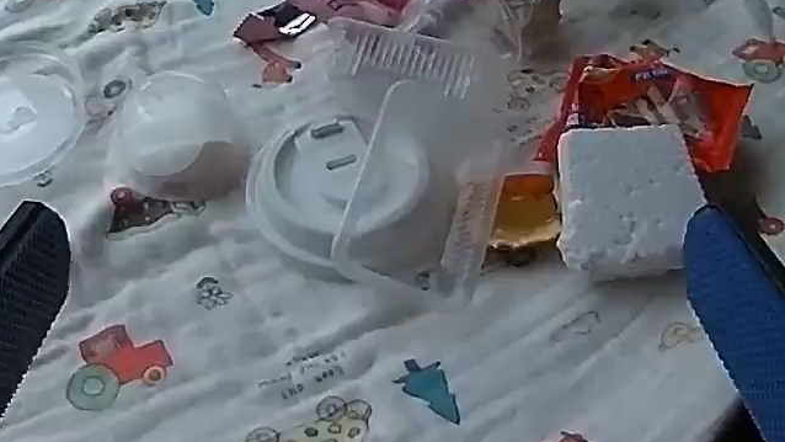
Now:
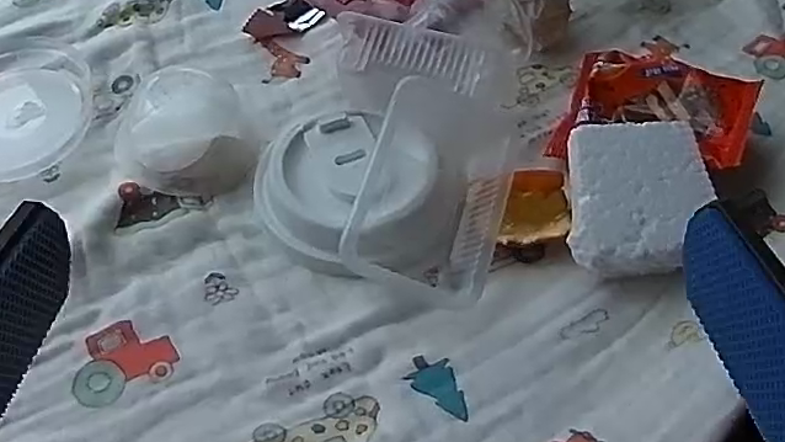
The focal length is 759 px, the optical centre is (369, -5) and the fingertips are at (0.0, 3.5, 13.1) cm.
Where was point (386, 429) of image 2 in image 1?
[380, 431]
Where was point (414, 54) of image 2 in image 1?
[405, 59]
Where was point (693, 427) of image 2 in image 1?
[684, 429]
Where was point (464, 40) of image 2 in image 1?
[455, 44]
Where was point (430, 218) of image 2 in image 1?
[421, 222]
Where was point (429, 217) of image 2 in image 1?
[421, 221]
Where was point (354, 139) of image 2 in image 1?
[346, 144]
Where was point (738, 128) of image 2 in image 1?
[728, 132]
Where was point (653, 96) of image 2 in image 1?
[643, 100]
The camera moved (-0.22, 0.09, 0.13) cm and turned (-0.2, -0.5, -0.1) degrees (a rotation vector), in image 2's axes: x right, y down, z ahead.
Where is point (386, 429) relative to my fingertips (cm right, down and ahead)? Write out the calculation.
Same point in image 1: (380, 431)
Lens distortion: too large to triangulate
Estimated depth: about 24.3 cm
Right of the camera: about 0.6 cm
Down from the camera: about 15.7 cm
From the fingertips = (right, down, depth) - fingertips = (0.6, 15.7, 24.3) - (0.0, 3.5, 13.1) = (0.6, 12.2, 11.2) cm
Would the fingertips close on that exact spot? no
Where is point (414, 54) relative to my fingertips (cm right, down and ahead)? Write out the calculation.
Same point in image 1: (405, 59)
Lens distortion: small
Corrected for the turn = (405, 59) rotated by (0.2, 0.5, 0.1) degrees = (412, 56)
Disparity in x = 412 - 414 = -2 px, too small to triangulate
Estimated depth: about 34.9 cm
Right of the camera = (x - centre x) * depth / focal length = (414 - 369) * 34.9 / 759 = 2.1 cm
Down from the camera = (y - centre y) * depth / focal length = (54 - (-5)) * 34.9 / 759 = 2.7 cm
From the fingertips = (right, down, depth) - fingertips = (2.1, 2.7, 34.9) - (0.0, 3.5, 13.1) = (2.1, -0.8, 21.8) cm
Would the fingertips close on that exact spot? no
